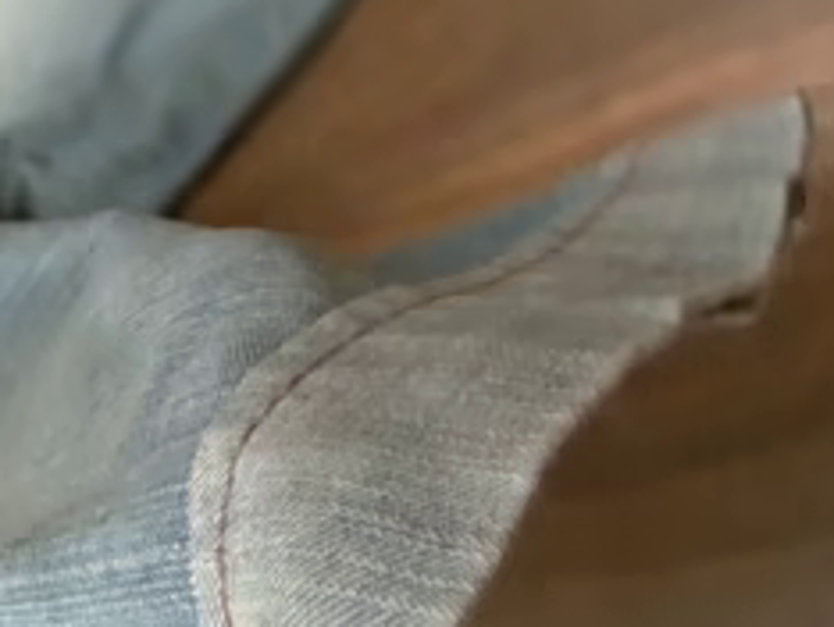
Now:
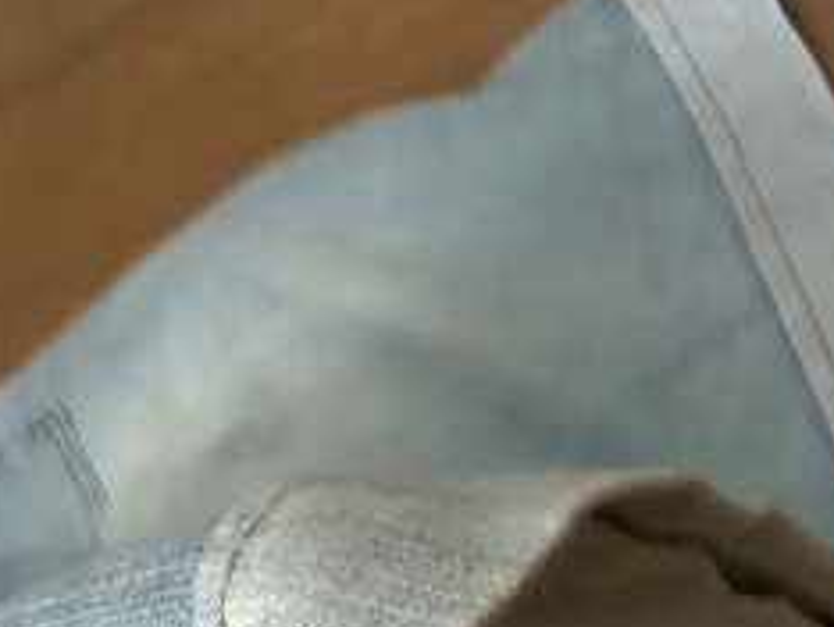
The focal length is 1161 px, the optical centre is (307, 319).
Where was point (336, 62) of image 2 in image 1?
out of view
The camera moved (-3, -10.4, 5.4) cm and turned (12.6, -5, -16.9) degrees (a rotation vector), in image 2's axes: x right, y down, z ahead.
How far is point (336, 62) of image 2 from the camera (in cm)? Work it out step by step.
In image 1: out of view, so can't triangulate
Estimated depth ≈ 44.3 cm
